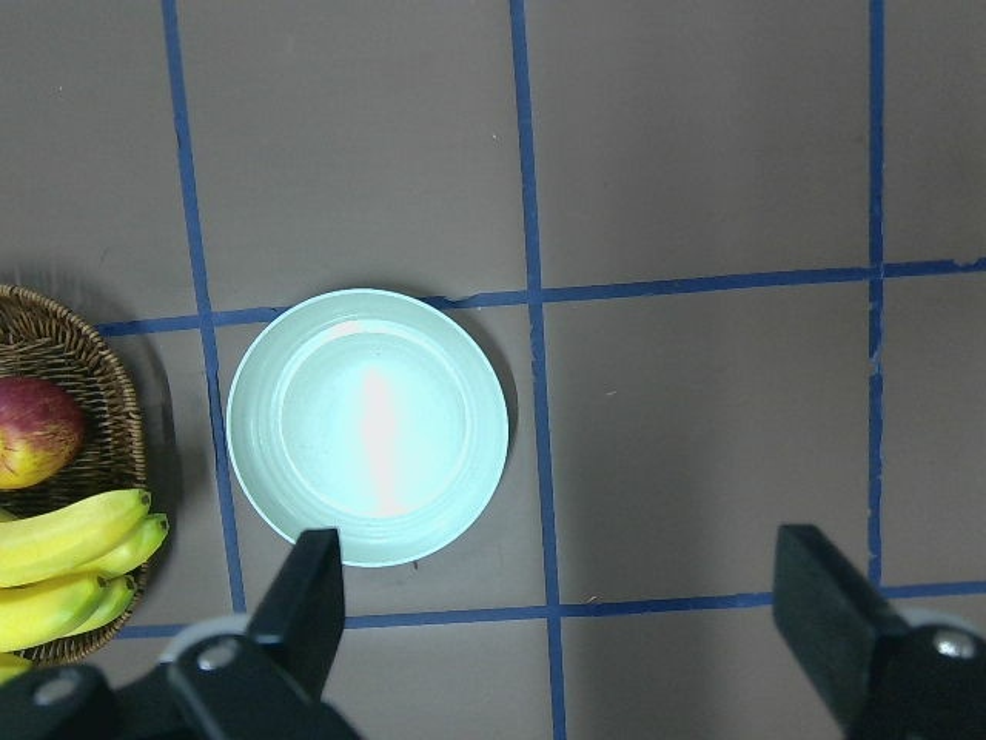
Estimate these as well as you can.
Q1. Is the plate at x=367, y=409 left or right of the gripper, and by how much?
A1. The off-center distance of the plate at x=367, y=409 from the gripper centerline is 4.7 inches left.

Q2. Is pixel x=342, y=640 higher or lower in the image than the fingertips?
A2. Pixel x=342, y=640 is lower in the image.

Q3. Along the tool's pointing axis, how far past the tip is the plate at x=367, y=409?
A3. The approach-axis offset between the TCP and the plate at x=367, y=409 is 13.8 inches.

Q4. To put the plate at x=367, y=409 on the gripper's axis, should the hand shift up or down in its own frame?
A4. In the end effector's frame, pointing straight at the plate at x=367, y=409 requires the gripper to move down.

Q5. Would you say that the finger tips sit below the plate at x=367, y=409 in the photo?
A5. Yes.

